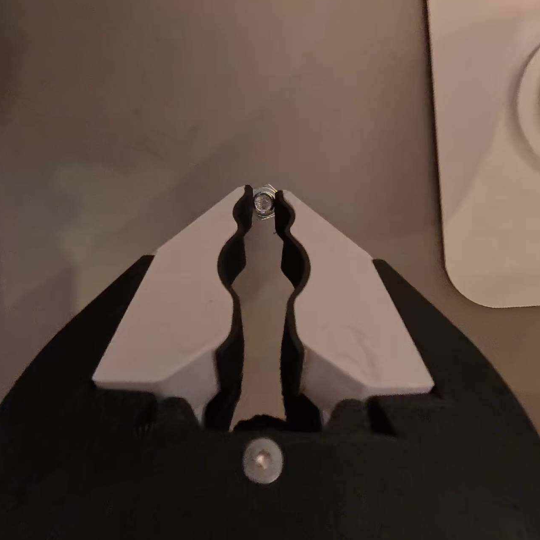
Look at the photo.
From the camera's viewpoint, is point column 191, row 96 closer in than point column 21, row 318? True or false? True
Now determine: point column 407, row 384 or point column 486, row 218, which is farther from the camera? point column 486, row 218
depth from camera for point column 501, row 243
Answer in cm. 20.2
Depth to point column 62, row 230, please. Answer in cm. 22.6
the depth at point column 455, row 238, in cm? 20.4
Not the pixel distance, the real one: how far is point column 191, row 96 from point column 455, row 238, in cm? 18.3
